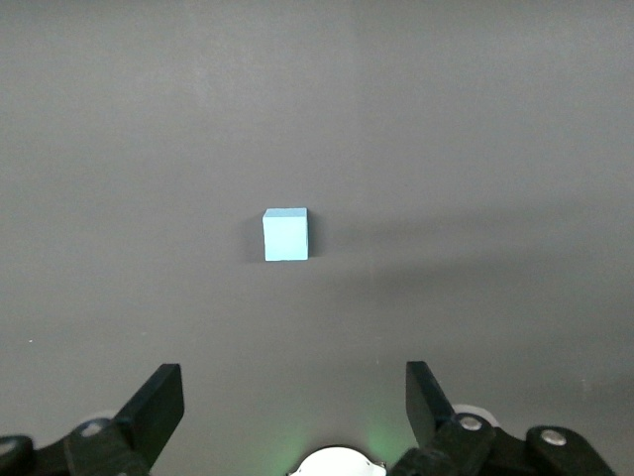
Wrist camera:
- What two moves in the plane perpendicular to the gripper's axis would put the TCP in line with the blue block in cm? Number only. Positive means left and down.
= (3.8, -5.6)
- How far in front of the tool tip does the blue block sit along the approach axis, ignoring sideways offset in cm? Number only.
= 35.9
